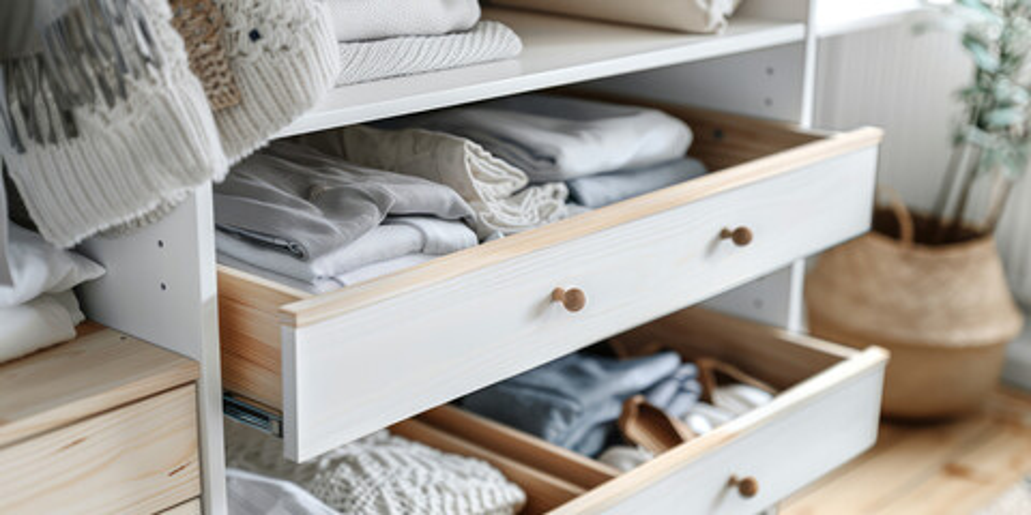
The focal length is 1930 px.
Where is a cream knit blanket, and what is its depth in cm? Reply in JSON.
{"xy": [454, 172], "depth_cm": 232.0}
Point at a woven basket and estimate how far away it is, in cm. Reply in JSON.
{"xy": [918, 314], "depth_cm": 341.0}
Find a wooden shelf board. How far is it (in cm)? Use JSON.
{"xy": [542, 65], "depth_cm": 230.4}
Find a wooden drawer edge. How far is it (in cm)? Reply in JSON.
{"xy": [572, 230], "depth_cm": 219.2}
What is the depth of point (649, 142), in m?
2.57
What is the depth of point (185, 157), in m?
1.82
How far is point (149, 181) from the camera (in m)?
1.83
